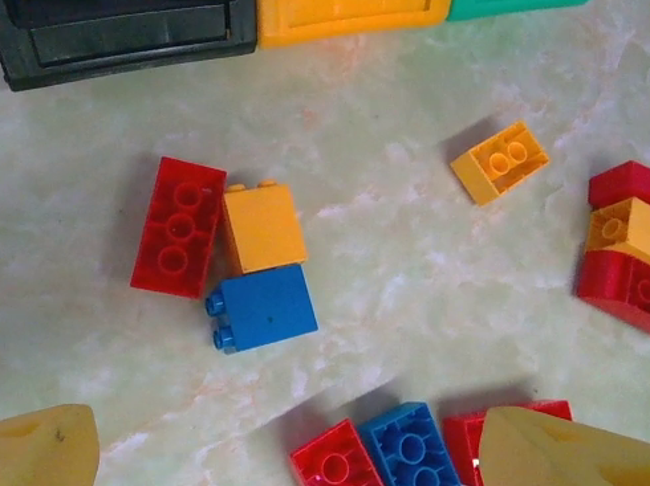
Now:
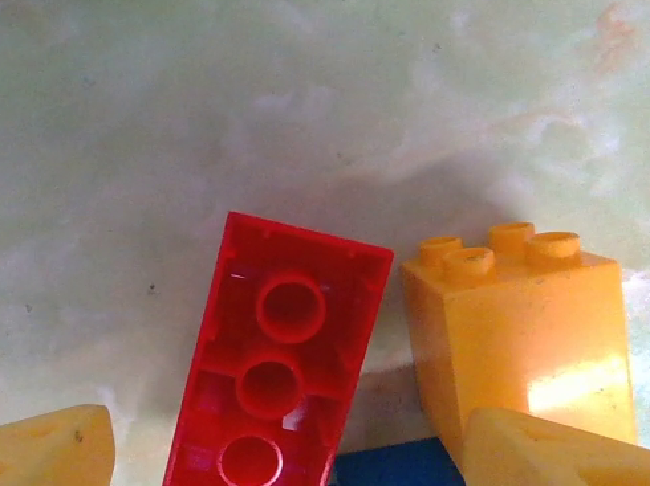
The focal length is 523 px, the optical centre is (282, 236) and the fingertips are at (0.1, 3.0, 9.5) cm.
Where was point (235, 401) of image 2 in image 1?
[165, 236]
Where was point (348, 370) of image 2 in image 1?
[211, 222]
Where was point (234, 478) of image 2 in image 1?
[166, 268]
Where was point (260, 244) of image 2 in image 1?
[175, 170]
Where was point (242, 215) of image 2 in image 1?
[167, 158]
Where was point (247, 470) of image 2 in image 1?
[172, 265]
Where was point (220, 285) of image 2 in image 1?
[159, 187]
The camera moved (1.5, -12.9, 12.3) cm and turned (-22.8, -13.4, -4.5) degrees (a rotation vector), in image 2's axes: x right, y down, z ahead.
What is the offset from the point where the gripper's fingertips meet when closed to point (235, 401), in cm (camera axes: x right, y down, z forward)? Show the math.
Same point in image 1: (165, 236)
Lens distortion: small
Without the rotation = (165, 236) rotated by (22.8, 13.4, 4.5) degrees = (295, 13)
Disparity in y = 13 − 401 = -388 px
Pixels from centre = 13 − 236 = -223 px
Depth = (focal length × move down − pixels from centre × move ahead) ÷ disparity = (523 × (-12.9) − (-223) × 12.3) ÷ (-388) = (-6746.7 − (-2742.9)) ÷ (-388) = -4003.8 ÷ (-388) = 10.3 cm
Right of the camera = (x − centre x) × depth ÷ focal length = (235 − 282) × 10.3 ÷ 523 = -0.9 cm
Down from the camera = (y − centre y) × depth ÷ focal length = (401 − 236) × 10.3 ÷ 523 = 3.2 cm
Offset = (right, down, depth) − fingertips = (-0.9, 3.2, 10.3) − (0.1, 3.0, 9.5) = (-1.0, 0.2, 0.8) cm
Between the fingers? maybe
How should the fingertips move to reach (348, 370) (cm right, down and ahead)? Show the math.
Same point in image 1: (211, 222)
Lens distortion: small
Without the rotation = (211, 222) rotated by (22.8, 13.4, 4.5) degrees = (345, -2)
Disparity in y = -2 − 370 = -372 px
Pixels from centre = -2 − 236 = -238 px
Depth = (focal length × move down − pixels from centre × move ahead) ÷ disparity = (523 × (-12.9) − (-238) × 12.3) ÷ (-372) = (-6746.7 − (-2927.4)) ÷ (-372) = -3819.3 ÷ (-372) = 10.3 cm
Right of the camera = (x − centre x) × depth ÷ focal length = (348 − 282) × 10.3 ÷ 523 = 1.3 cm
Down from the camera = (y − centre y) × depth ÷ focal length = (370 − 236) × 10.3 ÷ 523 = 2.6 cm
Offset = (right, down, depth) − fingertips = (1.3, 2.6, 10.3) − (0.1, 3.0, 9.5) = (1.2, -0.4, 0.8) cm
Between the fingers? maybe
